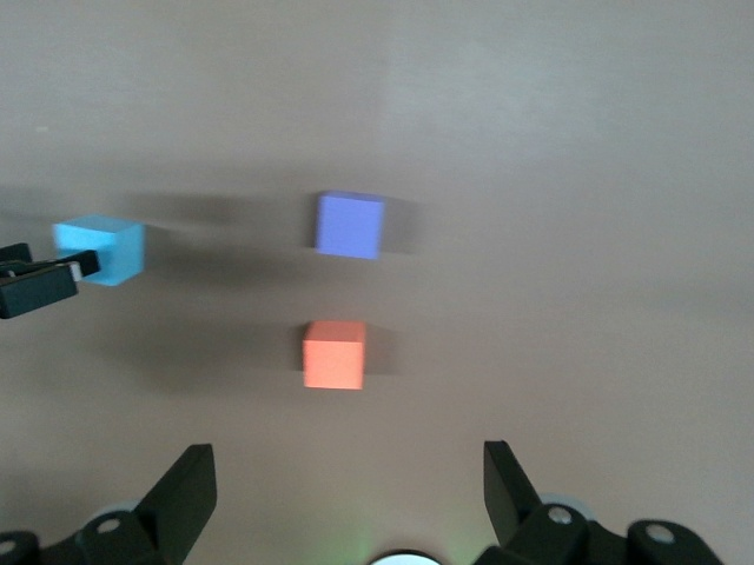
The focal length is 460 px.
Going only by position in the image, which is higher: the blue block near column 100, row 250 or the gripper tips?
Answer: the blue block near column 100, row 250
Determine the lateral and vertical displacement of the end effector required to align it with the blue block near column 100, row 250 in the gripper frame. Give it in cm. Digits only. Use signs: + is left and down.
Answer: +28.2, -5.9
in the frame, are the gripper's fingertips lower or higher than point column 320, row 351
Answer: lower
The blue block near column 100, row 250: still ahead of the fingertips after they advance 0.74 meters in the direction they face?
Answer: nope
